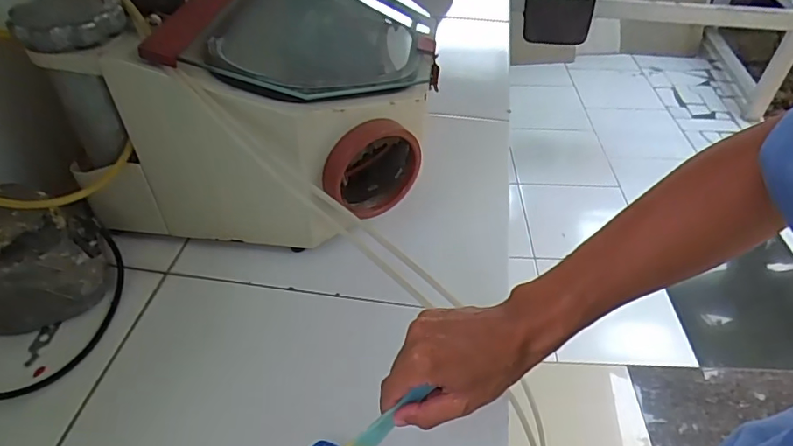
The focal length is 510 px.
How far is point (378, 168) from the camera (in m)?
0.564
